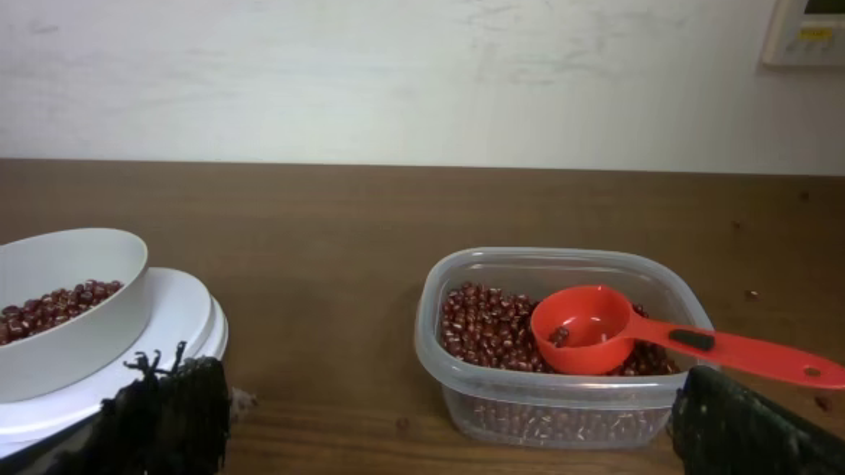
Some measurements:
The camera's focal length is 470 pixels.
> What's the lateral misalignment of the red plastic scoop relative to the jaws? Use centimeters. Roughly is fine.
Something like 8 centimetres right.
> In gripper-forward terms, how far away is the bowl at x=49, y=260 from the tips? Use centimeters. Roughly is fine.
Around 20 centimetres to go.
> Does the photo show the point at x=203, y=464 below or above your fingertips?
In the photo, the point at x=203, y=464 is below the fingertips.
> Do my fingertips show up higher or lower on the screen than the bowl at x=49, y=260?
The fingertips are lower in the image.
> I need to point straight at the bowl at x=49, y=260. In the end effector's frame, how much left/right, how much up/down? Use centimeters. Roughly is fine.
Shift 28 centimetres left and 9 centimetres down.
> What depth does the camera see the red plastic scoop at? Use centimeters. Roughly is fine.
Its depth is about 29 centimetres.
